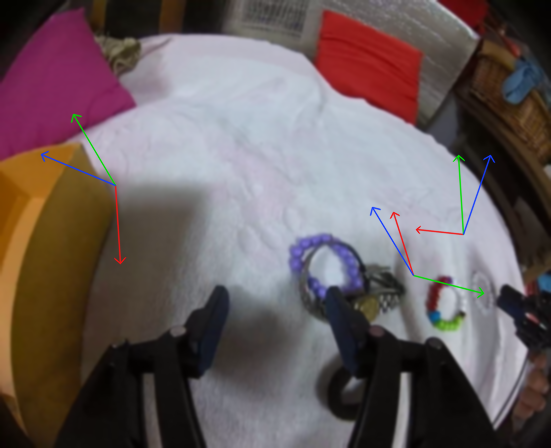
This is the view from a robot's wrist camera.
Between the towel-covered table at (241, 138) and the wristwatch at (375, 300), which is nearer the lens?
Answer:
the wristwatch
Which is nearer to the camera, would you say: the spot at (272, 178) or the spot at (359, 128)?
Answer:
the spot at (272, 178)
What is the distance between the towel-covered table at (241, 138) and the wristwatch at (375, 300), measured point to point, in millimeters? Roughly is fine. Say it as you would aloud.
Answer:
one hundred eighty-nine millimetres
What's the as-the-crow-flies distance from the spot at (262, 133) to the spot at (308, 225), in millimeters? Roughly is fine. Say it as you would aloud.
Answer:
one hundred twenty-six millimetres
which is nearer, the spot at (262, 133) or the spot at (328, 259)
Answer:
the spot at (328, 259)
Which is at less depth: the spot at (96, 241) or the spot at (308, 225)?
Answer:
the spot at (96, 241)
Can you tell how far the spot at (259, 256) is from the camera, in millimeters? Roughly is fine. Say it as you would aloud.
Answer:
one hundred thirty-eight millimetres
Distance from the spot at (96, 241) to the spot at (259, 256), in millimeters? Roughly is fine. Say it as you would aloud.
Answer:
one hundred thirteen millimetres
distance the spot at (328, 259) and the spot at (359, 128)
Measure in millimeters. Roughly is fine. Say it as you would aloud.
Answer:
two hundred sixty-two millimetres
